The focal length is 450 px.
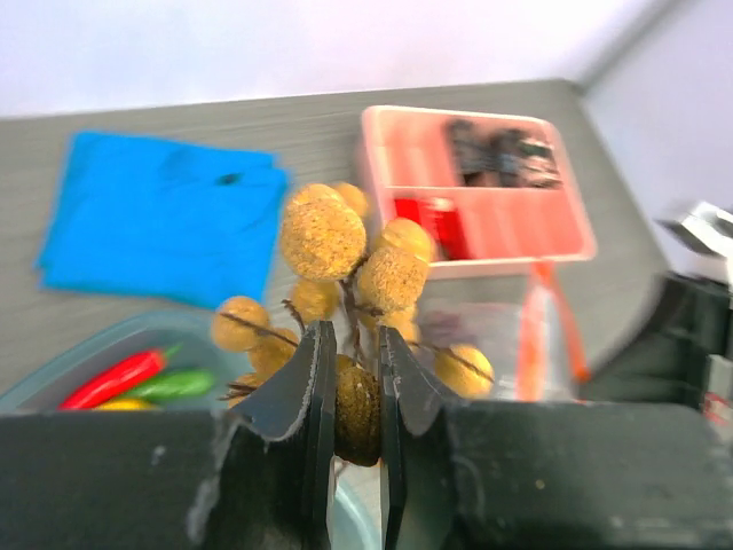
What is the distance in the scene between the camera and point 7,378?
0.45m

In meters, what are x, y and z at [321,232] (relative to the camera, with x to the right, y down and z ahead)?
(-0.014, -0.014, 0.139)

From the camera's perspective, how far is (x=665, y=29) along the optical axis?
75.6cm

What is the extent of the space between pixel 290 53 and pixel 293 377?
600mm

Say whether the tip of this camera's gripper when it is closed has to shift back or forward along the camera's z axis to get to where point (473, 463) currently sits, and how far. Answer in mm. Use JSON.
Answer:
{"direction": "back", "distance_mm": 114}

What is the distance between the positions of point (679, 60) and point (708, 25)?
0.183 feet

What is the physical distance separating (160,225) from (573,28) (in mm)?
725

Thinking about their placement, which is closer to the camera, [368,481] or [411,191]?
[368,481]

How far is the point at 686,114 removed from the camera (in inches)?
29.64

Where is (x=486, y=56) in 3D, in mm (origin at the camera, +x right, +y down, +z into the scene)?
(198, -369, 746)

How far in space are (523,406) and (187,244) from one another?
54.1 centimetres

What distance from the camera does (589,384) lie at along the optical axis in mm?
356

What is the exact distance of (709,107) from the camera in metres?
0.72

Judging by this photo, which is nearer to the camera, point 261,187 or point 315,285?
point 315,285

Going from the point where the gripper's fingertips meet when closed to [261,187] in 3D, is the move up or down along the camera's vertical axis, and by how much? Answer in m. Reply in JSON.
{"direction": "up", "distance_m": 0.134}

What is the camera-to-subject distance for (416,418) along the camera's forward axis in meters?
0.07

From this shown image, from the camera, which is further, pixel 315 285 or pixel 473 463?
pixel 315 285

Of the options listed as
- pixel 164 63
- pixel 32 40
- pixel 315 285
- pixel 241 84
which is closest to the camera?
pixel 315 285

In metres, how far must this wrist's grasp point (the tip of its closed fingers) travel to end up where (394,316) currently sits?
0.01

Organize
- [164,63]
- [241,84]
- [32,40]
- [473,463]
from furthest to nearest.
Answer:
[241,84] → [164,63] → [32,40] → [473,463]

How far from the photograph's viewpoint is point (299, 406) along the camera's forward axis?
0.08 meters

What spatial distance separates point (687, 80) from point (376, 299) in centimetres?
86.8

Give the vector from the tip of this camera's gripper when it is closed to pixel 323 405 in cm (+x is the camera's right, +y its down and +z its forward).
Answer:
(-0.5, 0.6, -6.5)

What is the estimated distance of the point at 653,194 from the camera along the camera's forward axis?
82.6cm

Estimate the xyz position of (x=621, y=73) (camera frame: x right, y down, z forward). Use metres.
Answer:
(0.479, -0.384, 0.840)

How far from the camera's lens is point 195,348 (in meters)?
0.47

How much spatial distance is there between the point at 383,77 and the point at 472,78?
0.18 metres
